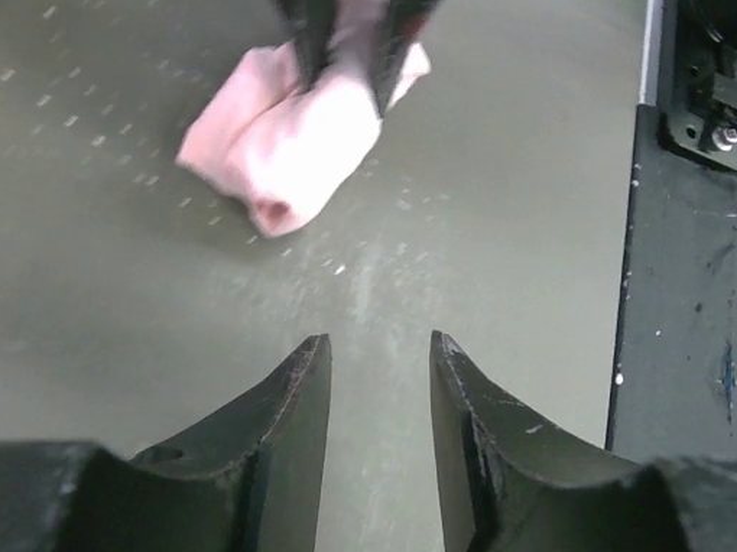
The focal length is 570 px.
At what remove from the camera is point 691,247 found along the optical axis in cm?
28.4

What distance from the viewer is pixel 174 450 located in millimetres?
74

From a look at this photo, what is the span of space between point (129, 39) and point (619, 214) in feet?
0.77

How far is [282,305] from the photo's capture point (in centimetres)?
21.6

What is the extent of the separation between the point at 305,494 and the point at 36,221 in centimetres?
15.2

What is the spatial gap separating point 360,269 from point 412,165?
55 mm

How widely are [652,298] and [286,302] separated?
17.6 centimetres

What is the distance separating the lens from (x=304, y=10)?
17.3 centimetres

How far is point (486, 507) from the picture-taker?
0.07 metres

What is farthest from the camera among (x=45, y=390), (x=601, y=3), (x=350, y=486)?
(x=601, y=3)

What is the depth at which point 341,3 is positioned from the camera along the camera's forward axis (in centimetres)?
21.4

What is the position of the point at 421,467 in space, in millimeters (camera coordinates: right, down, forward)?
(20, 74, 217)

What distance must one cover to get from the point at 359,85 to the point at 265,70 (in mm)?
38

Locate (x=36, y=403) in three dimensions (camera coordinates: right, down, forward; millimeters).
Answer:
(-108, 42, 183)

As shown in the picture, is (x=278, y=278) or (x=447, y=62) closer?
(x=278, y=278)

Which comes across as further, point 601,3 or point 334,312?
point 601,3

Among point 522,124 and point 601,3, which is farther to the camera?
point 601,3

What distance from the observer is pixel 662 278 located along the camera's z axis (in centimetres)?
27.4

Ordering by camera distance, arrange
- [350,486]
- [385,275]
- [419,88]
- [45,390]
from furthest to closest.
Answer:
[419,88]
[385,275]
[350,486]
[45,390]

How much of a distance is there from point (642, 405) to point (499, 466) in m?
0.22

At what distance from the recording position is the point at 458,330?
0.24m

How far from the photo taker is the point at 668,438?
0.25m

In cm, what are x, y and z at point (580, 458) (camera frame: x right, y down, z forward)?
(2.6, 2.3, 7.0)
